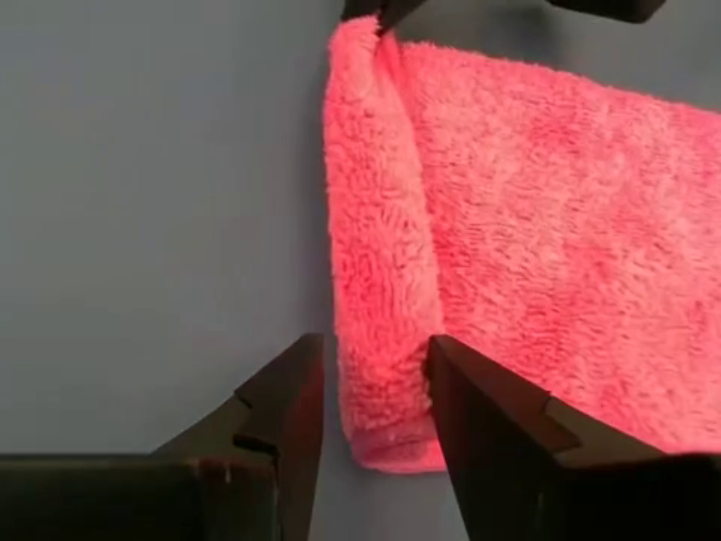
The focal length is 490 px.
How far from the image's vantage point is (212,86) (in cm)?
16.4

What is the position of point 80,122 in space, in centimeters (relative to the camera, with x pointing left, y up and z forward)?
(8.4, 4.4, 13.9)

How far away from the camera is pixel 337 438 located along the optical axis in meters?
0.128

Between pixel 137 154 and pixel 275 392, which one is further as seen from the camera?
pixel 137 154

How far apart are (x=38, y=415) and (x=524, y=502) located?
0.102 metres

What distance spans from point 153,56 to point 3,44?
1.73 inches

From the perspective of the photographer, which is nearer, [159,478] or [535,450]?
[159,478]

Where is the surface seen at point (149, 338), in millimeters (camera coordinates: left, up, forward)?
(54, -18, 120)

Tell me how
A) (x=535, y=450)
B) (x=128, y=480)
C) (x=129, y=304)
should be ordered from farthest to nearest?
(x=129, y=304) > (x=535, y=450) > (x=128, y=480)

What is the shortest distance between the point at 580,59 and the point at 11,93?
236 millimetres

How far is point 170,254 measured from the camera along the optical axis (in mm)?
132

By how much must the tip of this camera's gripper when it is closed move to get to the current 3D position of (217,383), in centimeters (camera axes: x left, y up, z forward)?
(3.9, -1.0, 1.3)

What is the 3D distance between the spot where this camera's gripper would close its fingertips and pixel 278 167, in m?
0.079

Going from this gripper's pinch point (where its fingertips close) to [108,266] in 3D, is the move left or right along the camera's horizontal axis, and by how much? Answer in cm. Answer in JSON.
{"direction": "left", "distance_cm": 6.9}

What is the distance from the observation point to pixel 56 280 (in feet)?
0.386

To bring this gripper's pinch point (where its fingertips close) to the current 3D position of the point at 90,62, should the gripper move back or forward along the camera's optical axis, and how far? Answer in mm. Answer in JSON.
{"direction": "forward", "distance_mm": 40}

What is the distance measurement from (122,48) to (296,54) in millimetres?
63

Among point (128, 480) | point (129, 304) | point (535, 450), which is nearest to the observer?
point (128, 480)

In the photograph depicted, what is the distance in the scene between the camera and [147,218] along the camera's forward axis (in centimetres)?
13.4

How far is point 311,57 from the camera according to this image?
0.188 meters

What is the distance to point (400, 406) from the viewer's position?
0.111 meters

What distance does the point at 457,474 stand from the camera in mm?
89

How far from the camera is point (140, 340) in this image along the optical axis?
119 mm

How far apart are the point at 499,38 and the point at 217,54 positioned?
0.128 m

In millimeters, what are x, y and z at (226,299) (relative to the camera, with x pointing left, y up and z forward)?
(38, -8, 133)

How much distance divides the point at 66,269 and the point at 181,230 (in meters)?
0.032

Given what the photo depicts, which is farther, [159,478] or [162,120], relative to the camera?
[162,120]
